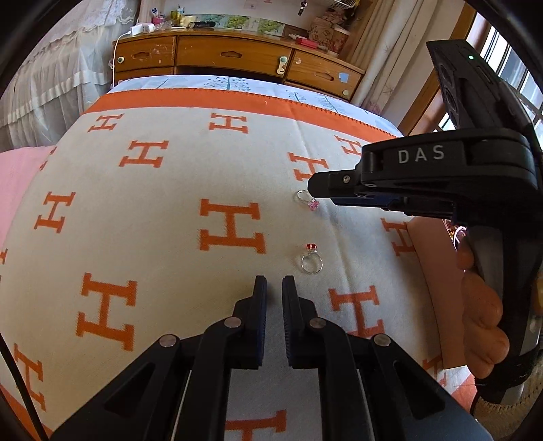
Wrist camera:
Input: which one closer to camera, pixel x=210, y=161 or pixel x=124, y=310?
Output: Pixel x=124, y=310.
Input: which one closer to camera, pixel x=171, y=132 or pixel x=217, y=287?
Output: Pixel x=217, y=287.
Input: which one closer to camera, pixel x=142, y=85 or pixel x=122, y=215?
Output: Pixel x=122, y=215.
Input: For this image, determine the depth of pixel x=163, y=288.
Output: 113 mm.
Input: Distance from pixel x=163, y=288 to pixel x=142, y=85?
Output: 379 mm.
